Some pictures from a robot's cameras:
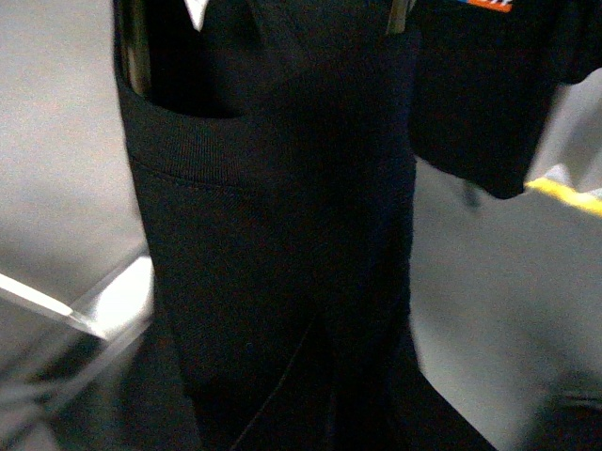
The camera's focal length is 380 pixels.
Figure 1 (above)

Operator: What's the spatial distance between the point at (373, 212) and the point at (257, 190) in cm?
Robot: About 2.4 cm
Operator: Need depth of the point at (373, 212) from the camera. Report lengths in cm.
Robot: About 7.2 cm
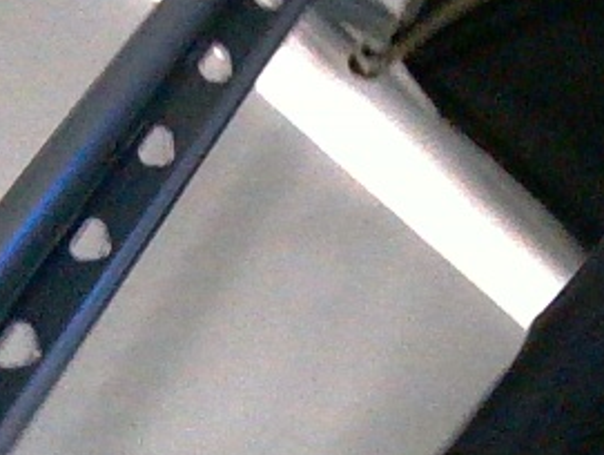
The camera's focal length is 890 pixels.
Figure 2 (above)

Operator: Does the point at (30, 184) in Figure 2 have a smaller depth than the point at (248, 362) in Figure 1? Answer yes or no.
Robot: No
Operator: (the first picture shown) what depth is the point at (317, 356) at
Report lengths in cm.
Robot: About 6.9 cm
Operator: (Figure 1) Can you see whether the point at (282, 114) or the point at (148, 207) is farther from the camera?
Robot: The point at (148, 207)
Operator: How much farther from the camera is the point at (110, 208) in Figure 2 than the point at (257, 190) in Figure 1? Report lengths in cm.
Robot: 33.9 cm
